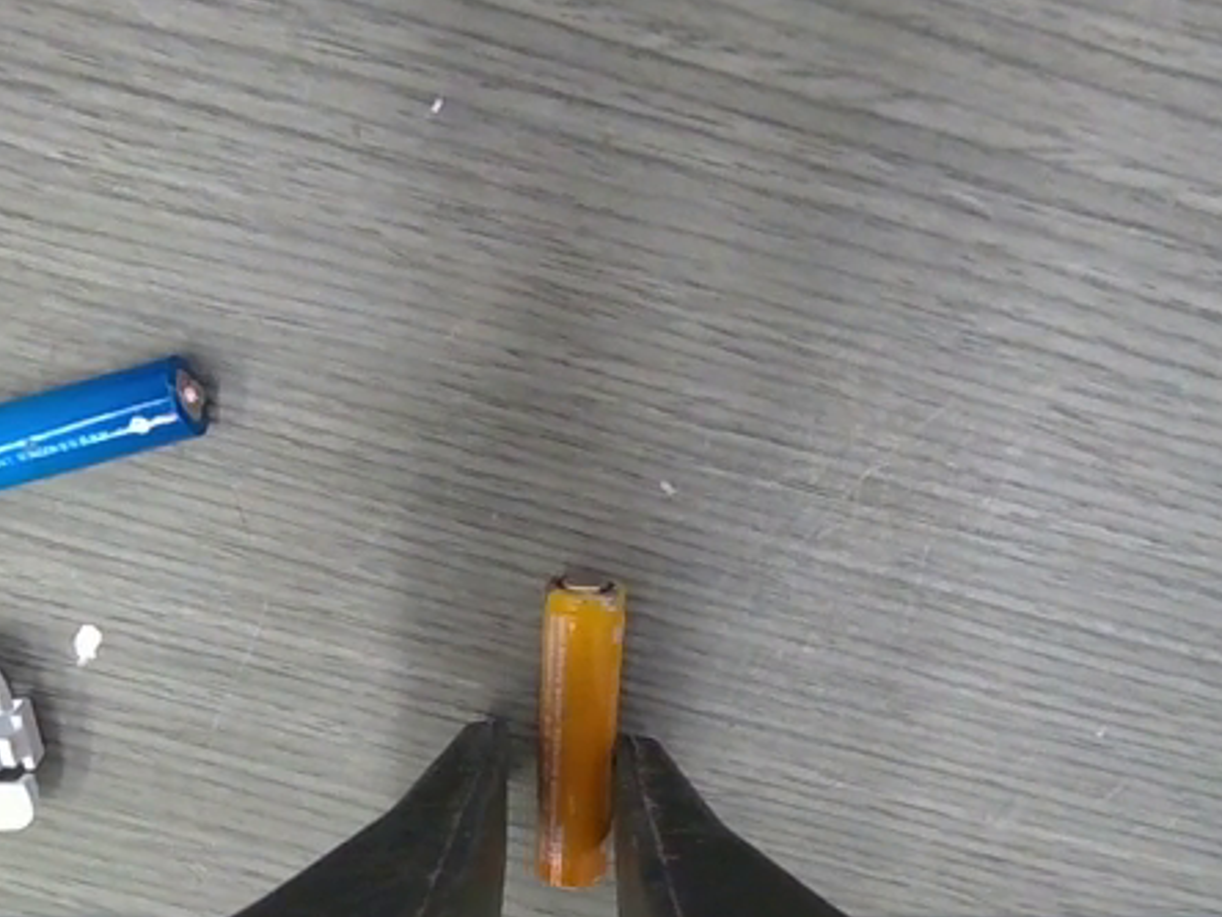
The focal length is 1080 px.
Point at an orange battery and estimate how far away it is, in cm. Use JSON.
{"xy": [587, 607], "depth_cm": 13.6}
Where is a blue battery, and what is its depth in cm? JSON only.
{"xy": [6, 444], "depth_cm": 12.8}
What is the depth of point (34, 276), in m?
0.131
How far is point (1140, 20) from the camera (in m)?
0.120
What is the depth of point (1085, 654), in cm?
14.4
